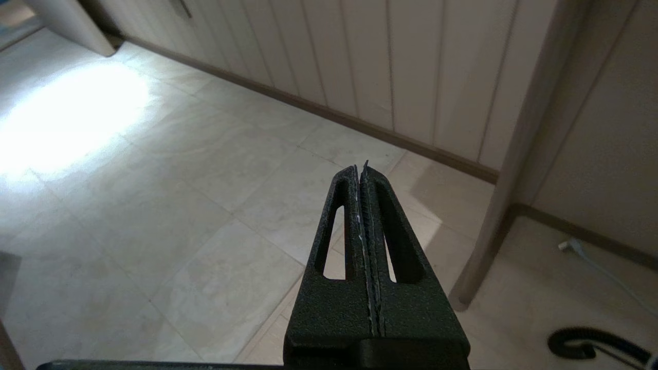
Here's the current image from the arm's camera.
Input: How do the point at (113, 350) and the point at (159, 54) compare, which is closer to the camera?
(A) the point at (113, 350) (B) the point at (159, 54)
Output: A
Input: Figure out whether the point at (522, 276) or the point at (229, 188) is nearer the camera.
(A) the point at (229, 188) (B) the point at (522, 276)
Output: B
Input: what is distance of the point at (199, 332) to the camera
(A) 34.4 inches (B) 61.4 inches
Output: A
Input: For my depth test, please say which of the point at (123, 147) and the point at (72, 234) is the farther object.
(A) the point at (123, 147) (B) the point at (72, 234)
Output: A
Input: The point at (159, 54) to the point at (123, 147), how far?
(A) 16.4 inches (B) 27.9 inches
Output: B
Input: dist the point at (199, 332) to the point at (113, 350)?
(A) 9.4 inches (B) 5.2 inches (C) 2.9 inches (D) 1.6 inches
Output: A
